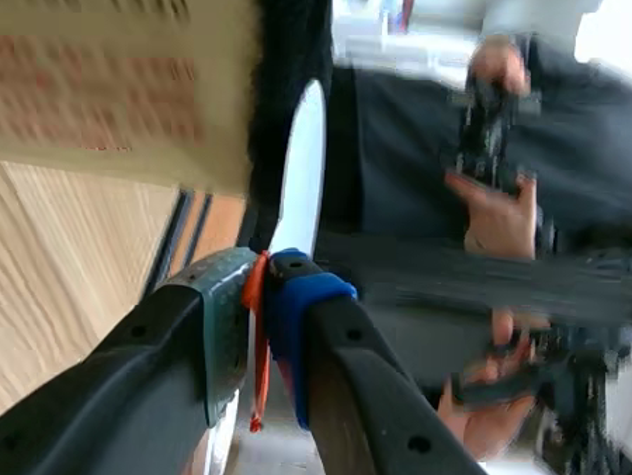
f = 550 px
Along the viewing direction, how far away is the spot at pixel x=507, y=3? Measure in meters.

around 2.912m

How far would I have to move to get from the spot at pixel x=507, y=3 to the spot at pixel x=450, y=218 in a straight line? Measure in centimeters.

around 248.9cm

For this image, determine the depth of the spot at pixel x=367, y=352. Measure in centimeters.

around 8.2cm

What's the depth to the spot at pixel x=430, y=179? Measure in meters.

around 0.884m

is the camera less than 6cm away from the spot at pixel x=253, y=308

no

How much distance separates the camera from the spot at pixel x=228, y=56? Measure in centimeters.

around 13.1cm

